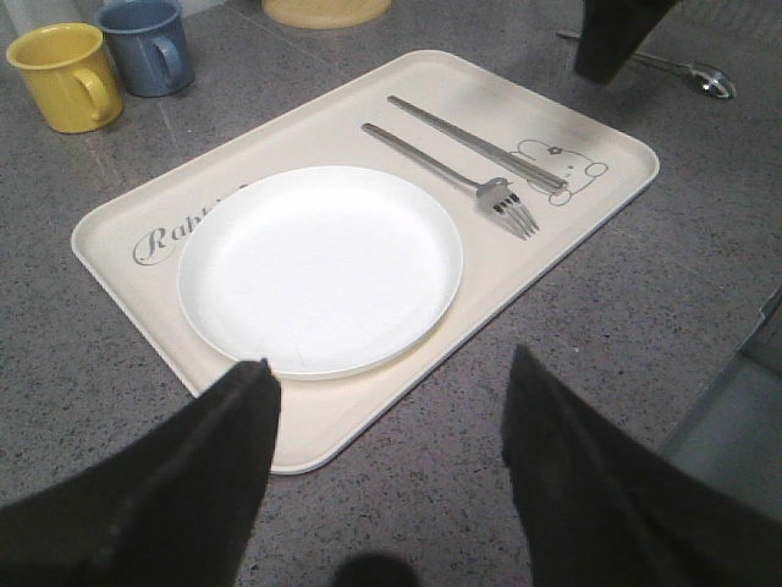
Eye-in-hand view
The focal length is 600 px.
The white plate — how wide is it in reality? 18.1 cm
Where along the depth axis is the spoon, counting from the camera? 55.0 cm
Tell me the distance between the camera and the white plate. 40.4 cm
